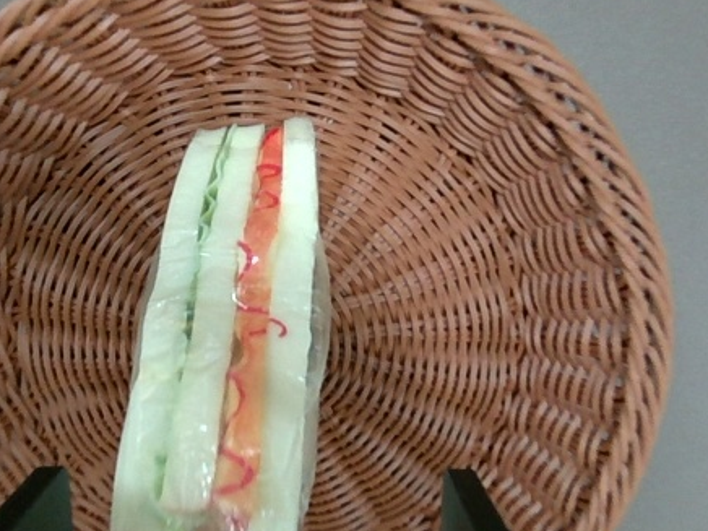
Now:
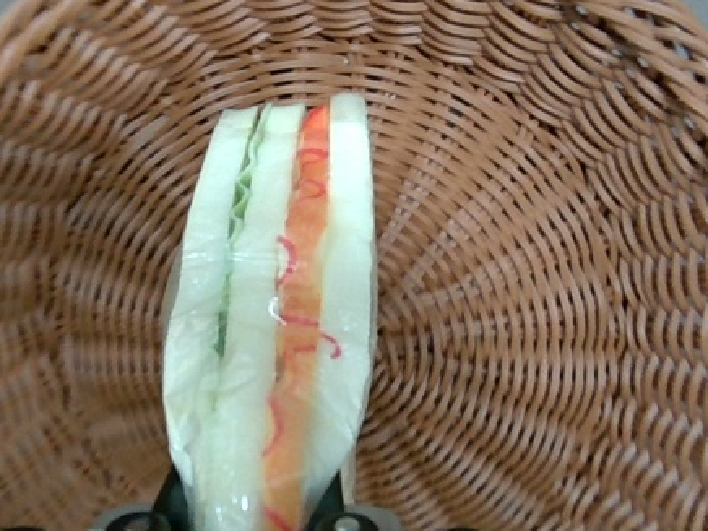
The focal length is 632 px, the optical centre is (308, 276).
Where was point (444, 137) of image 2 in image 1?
[373, 159]
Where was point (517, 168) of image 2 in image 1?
[436, 190]
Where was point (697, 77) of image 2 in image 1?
[582, 126]
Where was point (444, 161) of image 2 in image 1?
[372, 181]
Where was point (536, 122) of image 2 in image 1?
[454, 151]
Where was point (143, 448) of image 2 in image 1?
[90, 429]
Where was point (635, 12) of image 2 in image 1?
[533, 68]
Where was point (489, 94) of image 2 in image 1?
[415, 124]
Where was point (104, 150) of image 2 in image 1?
[65, 152]
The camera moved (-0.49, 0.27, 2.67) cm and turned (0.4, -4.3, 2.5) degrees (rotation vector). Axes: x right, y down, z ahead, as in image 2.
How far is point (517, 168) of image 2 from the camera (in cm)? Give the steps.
In image 1: (436, 190)
Lens distortion: small
Corrected for the turn = (436, 190) rotated by (-0.4, 4.3, -2.5) degrees = (482, 186)
Parallax in x = 482 - 517 = -35 px
Pixels from centre = 482 - 308 = 174 px
Depth = (focal length × move right - pixels from centre × move ahead) / parallax = (632 × (-0.49) - 174 × 2.67) / (-35) = (-309.68 - 464.58) / (-35) = -774.26 / (-35) = 22.1 cm
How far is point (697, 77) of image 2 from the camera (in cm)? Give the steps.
In image 1: (582, 126)
Lens distortion: small
Corrected for the turn = (582, 126) rotated by (-0.4, 4.3, -2.5) degrees = (633, 112)
Parallax in x = 633 - 697 = -64 px
Pixels from centre = 633 - 308 = 325 px
Depth = (focal length × move right - pixels from centre × move ahead) / parallax = (632 × (-0.49) - 325 × 2.67) / (-64) = (-309.68 - 867.75) / (-64) = -1177.43 / (-64) = 18.4 cm
